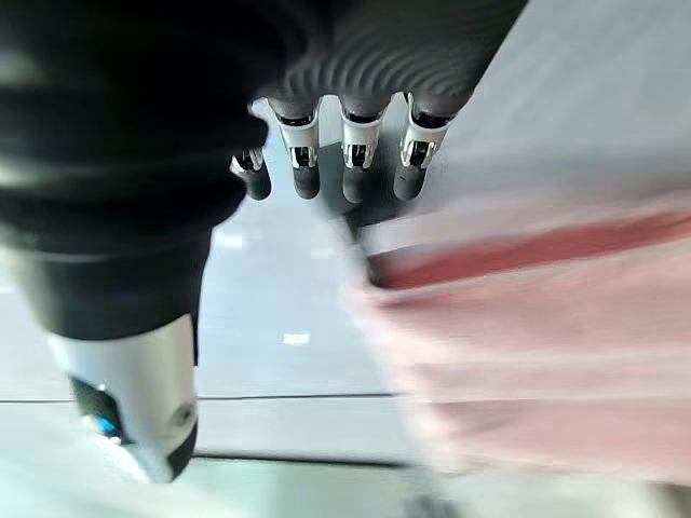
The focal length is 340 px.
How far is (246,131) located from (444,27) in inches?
1.78

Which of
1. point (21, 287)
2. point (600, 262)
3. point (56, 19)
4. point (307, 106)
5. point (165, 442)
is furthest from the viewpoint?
point (600, 262)

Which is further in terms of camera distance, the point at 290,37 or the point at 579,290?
the point at 579,290

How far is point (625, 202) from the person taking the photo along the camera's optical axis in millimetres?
211

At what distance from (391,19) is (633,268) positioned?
0.745 feet

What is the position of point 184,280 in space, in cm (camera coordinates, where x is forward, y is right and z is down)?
(6.6, -2.8, 0.1)

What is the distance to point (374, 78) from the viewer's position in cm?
8.4

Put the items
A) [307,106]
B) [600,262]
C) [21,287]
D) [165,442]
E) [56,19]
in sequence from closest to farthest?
1. [56,19]
2. [21,287]
3. [165,442]
4. [307,106]
5. [600,262]

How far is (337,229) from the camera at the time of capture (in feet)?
0.884

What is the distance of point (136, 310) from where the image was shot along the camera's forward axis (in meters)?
0.061

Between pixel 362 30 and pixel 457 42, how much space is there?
0.021 metres

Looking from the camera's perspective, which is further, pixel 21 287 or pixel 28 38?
pixel 21 287

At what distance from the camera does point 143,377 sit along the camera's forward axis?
0.226ft

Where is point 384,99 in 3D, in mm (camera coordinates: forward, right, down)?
(115, 19, -59)

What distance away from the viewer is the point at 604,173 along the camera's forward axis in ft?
0.674

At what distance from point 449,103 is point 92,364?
0.114m

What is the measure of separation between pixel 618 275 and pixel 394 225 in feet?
0.466

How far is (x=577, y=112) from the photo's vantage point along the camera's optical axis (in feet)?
0.625

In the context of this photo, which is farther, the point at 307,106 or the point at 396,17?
the point at 307,106

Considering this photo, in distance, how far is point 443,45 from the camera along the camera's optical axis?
0.073m

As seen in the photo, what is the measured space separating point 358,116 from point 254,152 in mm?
46

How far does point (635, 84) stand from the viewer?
17.6cm

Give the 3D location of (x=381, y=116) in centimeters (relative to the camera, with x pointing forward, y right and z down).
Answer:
(14.4, 2.2, -6.7)
